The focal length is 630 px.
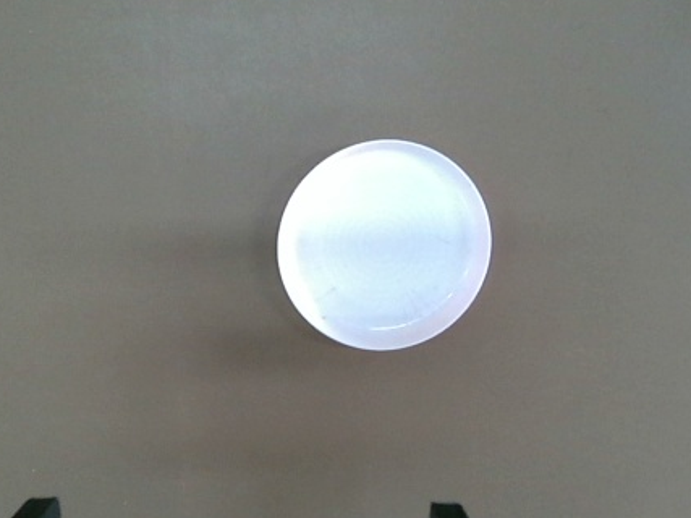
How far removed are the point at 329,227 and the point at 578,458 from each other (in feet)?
1.111

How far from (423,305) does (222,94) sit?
0.832 feet

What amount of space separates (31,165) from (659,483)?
66.9 centimetres

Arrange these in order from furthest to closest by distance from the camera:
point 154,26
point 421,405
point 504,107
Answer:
point 421,405 → point 504,107 → point 154,26

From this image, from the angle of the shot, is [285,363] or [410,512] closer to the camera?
[285,363]

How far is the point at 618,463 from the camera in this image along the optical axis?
63.0 centimetres

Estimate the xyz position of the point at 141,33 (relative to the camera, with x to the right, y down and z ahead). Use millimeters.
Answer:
(-169, -187, 512)

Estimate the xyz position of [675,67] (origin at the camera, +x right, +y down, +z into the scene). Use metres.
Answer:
(0.276, -0.161, 0.556)

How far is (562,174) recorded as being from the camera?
1.859 feet

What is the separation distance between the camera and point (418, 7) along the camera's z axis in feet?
1.732

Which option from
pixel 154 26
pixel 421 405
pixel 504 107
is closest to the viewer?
pixel 154 26

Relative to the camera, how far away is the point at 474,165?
559 mm

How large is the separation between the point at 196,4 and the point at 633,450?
0.578 metres

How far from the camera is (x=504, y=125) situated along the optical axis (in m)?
0.554

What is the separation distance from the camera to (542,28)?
1.772 feet

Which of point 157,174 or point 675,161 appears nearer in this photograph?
point 157,174

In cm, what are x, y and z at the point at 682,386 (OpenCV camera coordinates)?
(32.0, 12.2, 61.9)

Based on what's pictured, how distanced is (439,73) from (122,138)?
10.80 inches

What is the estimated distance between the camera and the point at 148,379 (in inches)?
22.58

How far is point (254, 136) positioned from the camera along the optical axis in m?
0.537

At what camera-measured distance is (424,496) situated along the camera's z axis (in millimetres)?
621

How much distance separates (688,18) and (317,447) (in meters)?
0.494

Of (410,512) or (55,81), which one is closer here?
(55,81)
